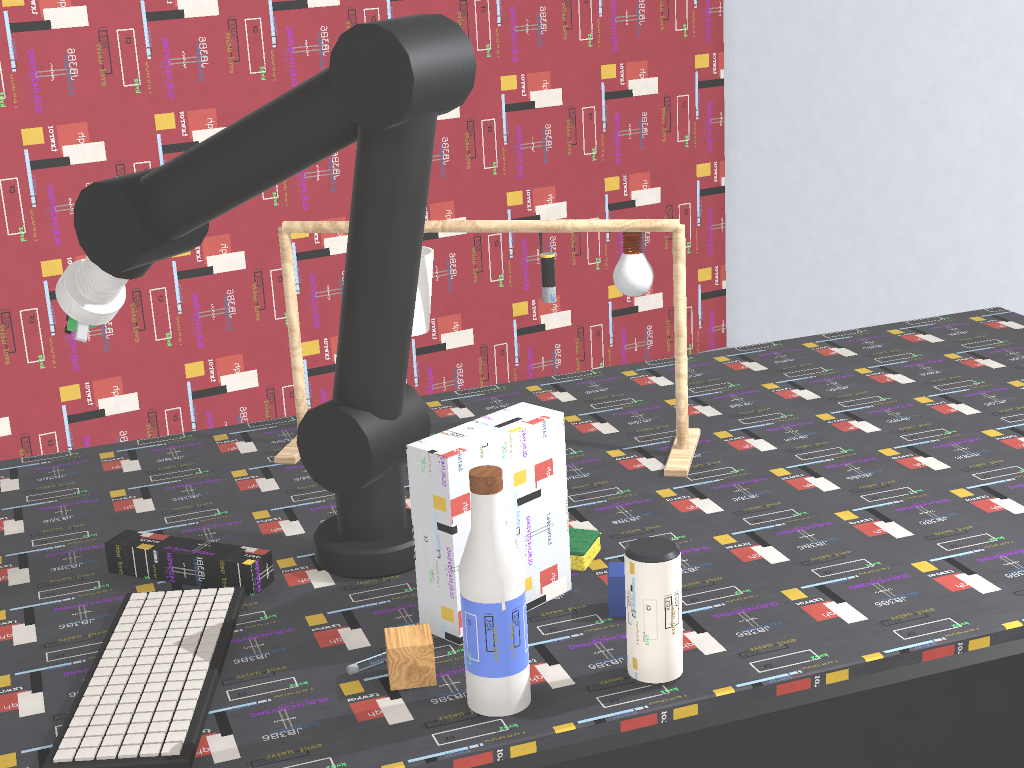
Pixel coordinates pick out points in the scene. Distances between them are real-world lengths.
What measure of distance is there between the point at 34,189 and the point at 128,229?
2.869 metres

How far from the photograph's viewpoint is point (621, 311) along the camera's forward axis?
5.457 metres

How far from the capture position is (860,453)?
6.573ft

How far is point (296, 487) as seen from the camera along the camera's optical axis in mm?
1990

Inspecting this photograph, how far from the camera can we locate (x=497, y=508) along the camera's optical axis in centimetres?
136.1

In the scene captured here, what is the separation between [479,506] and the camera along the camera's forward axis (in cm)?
135.9

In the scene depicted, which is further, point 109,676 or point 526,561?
point 526,561

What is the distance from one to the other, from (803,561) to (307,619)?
1.803ft

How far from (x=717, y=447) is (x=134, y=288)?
115.60 inches

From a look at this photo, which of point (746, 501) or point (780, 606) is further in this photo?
point (746, 501)

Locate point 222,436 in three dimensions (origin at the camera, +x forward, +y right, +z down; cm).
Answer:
(220.1, -41.9, 7.6)

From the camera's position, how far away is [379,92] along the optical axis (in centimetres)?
150.9

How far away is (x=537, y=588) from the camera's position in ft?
5.286

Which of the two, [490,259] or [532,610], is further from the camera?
[490,259]

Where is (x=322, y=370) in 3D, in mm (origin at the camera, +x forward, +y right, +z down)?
(4957, -618, -44)

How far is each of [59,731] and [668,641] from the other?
1.864ft

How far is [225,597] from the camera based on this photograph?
164.0 cm
